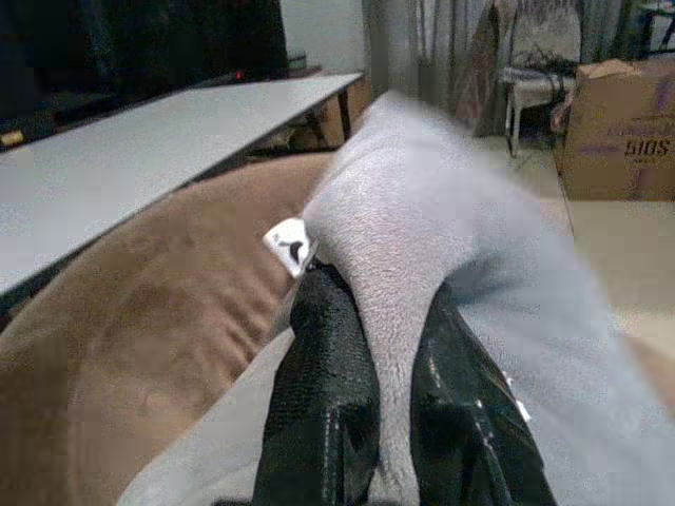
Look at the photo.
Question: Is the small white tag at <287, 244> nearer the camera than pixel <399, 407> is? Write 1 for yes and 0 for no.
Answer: 0

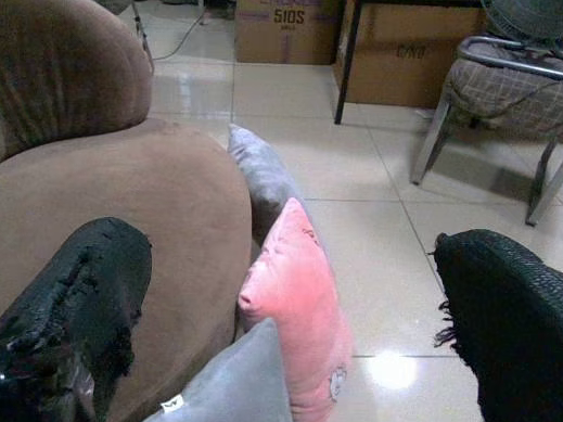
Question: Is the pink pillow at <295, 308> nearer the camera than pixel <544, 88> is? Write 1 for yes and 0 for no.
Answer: 1

